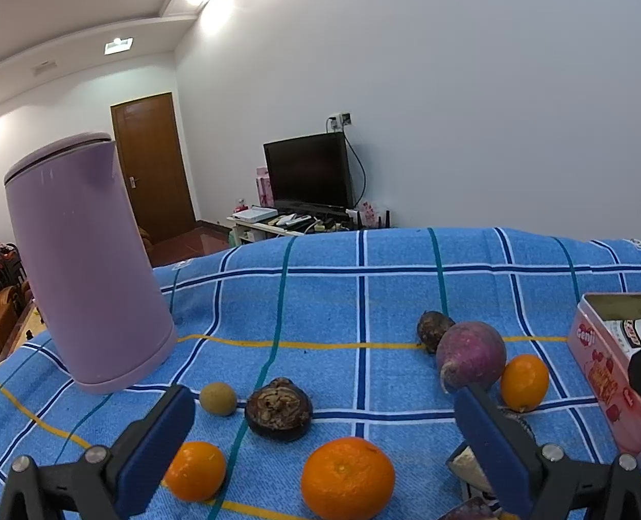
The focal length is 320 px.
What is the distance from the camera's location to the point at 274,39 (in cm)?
188.7

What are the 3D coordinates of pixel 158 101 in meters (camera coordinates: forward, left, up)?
(3.525, 2.215, 2.266)

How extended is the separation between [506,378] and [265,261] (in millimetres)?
258

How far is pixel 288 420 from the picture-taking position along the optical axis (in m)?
0.172

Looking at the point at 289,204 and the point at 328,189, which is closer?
the point at 328,189

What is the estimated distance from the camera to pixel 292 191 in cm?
208.2

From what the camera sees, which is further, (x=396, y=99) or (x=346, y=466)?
(x=396, y=99)

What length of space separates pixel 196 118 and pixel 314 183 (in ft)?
8.020

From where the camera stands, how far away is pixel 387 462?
0.422 ft

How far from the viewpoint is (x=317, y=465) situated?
12.6cm

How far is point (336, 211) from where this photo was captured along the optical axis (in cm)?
177.5

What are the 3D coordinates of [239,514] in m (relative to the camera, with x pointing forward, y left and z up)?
(0.123, 0.045, -0.136)

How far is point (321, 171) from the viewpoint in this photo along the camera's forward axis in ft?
5.917

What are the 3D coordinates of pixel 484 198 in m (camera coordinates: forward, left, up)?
(1.239, -0.722, 0.290)

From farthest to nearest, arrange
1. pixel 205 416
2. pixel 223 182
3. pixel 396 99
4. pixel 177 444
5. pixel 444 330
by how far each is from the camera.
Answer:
pixel 223 182 > pixel 396 99 > pixel 444 330 > pixel 205 416 > pixel 177 444

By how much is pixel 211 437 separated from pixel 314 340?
126mm

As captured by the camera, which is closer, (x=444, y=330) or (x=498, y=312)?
(x=444, y=330)

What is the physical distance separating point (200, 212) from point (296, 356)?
4.300 m

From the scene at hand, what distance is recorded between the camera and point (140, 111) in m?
3.405

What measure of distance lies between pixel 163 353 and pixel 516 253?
37.4cm

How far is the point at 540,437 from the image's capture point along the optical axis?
5.42 inches

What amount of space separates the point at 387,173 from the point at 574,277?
1.446 m

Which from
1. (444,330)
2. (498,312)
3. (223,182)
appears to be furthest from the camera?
(223,182)
